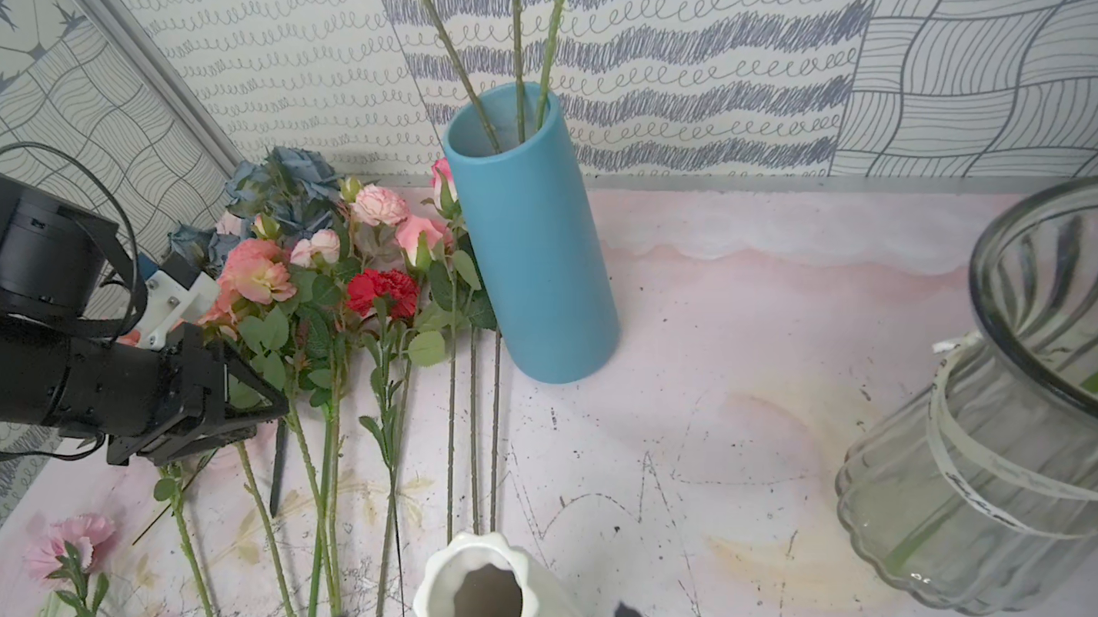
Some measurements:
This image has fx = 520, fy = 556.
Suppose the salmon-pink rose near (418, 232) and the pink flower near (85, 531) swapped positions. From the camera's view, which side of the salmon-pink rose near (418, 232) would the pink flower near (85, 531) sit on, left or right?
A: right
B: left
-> A: right
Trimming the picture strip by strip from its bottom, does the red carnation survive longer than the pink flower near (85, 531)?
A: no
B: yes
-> B: yes
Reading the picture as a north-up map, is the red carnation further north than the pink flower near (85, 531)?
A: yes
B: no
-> A: yes
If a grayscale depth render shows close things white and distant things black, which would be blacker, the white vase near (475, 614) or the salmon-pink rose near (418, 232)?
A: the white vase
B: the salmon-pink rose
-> B: the salmon-pink rose
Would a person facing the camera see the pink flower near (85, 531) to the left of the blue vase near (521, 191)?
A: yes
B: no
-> B: no
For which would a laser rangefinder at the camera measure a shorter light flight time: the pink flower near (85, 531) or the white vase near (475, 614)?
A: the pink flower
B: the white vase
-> B: the white vase
